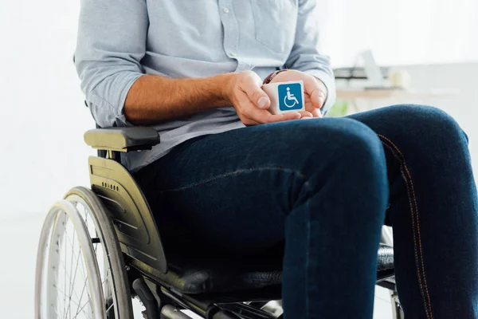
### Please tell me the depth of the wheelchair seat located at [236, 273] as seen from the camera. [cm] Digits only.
161

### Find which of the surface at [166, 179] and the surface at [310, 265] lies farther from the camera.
surface at [166, 179]

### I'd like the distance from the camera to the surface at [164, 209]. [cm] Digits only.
175

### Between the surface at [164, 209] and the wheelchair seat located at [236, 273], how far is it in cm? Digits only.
24

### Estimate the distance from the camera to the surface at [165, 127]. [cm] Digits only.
184

